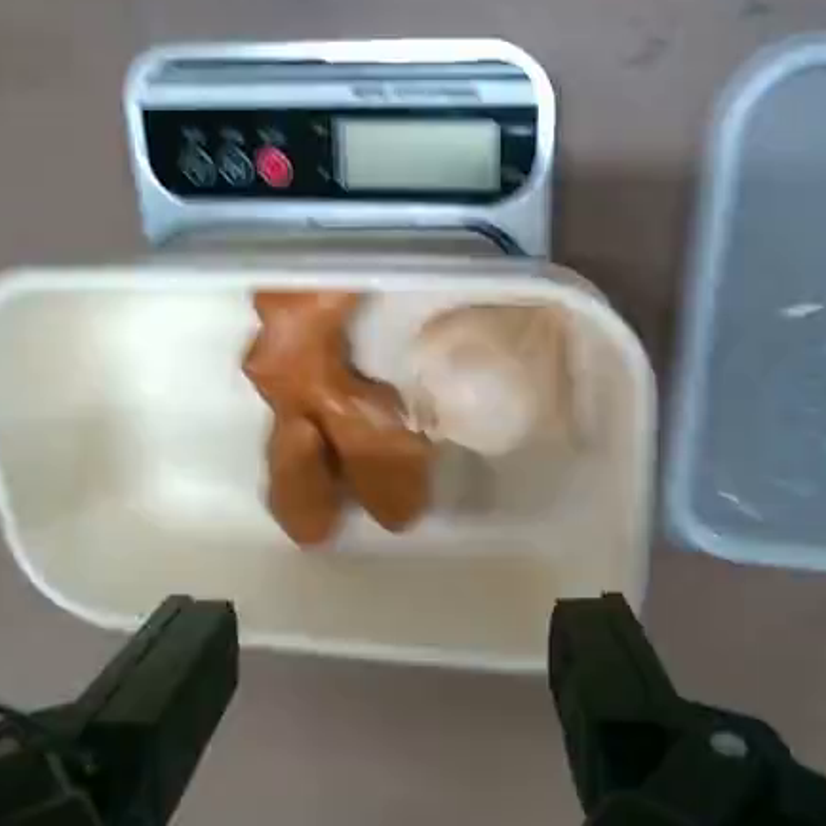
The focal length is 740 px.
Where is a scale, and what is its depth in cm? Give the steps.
Location: (347, 130)
Endpoints: (131, 136), (553, 149)
Apparent size = sqrt((553 - 131)**2 + (149 - 136)**2) = 422 px
Physical size ~ 14.8 cm
Distance from the camera = focal length * physical size / apparent size = 740 * 14.8 / 422 = 26.0 cm
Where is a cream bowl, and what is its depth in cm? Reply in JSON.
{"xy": [136, 558], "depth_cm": 25.8}
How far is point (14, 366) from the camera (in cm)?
22.5
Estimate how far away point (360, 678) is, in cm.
35.5
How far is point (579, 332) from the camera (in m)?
0.213
